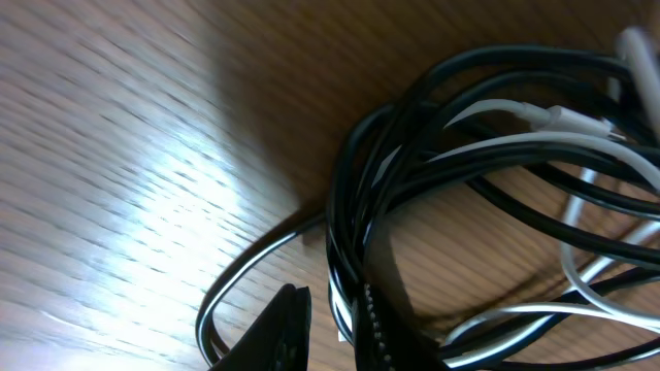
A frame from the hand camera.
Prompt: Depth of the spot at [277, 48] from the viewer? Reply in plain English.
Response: 0.08 m.

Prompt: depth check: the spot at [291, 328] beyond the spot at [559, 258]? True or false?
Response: False.

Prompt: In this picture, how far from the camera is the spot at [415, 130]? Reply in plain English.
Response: Estimated at 0.09 m.

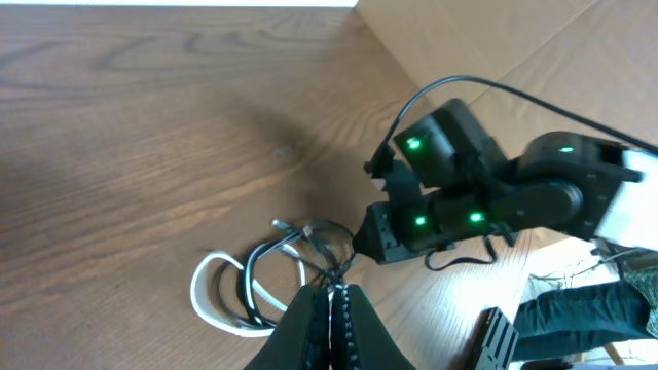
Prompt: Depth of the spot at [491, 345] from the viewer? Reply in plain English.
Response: 0.53 m.

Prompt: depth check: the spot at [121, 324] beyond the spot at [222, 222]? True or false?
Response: False.

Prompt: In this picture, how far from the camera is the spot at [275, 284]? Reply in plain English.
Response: Estimated at 0.41 m.

